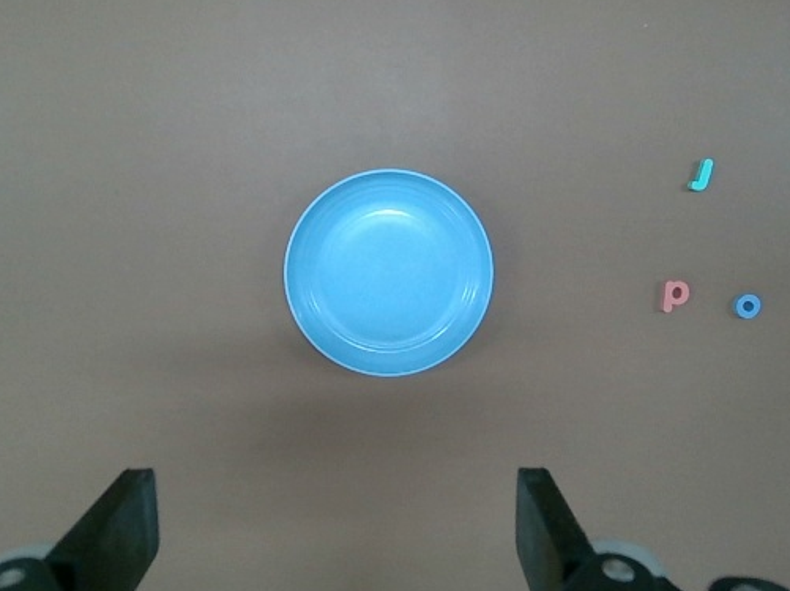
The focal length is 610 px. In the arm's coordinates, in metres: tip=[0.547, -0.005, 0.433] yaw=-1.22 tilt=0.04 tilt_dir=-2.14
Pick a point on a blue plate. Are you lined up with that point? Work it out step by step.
Blue plate: pixel (388, 271)
Going straight down, the gripper lands at: (357, 263)
Error right in the image ≈ 0.031 m
Error up in the image ≈ -0.009 m
Image right, in the arm's axes = (cos(yaw), sin(yaw)) = (cos(-1.22), sin(-1.22)) = (0.344, -0.939)
Image up, in the arm's axes = (-sin(yaw), cos(yaw)) = (0.939, 0.344)
Move = error right × image right + error up × image up = 0.031 × (0.344, -0.939) + (-0.009) × (0.939, 0.344) = (0.002, -0.032) m
Goal = tip + move = (0.547, -0.005) + (0.002, -0.032) = (0.549, -0.037) m
Distance to move = √(0.002² + (-0.032)²) = 0.032 m
Lined up (within 0.02 m)? 0.032 ≥ 0.02, so no
